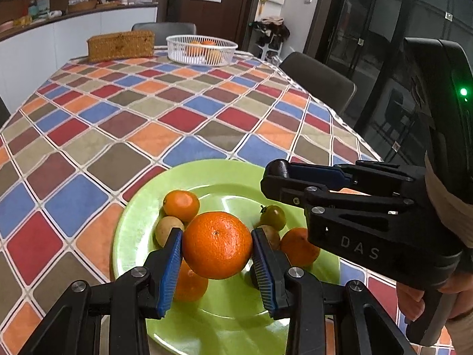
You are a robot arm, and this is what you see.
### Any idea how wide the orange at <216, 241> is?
3.8 cm

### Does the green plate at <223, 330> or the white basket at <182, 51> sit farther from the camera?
the white basket

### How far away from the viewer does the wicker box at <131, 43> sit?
58.5 cm

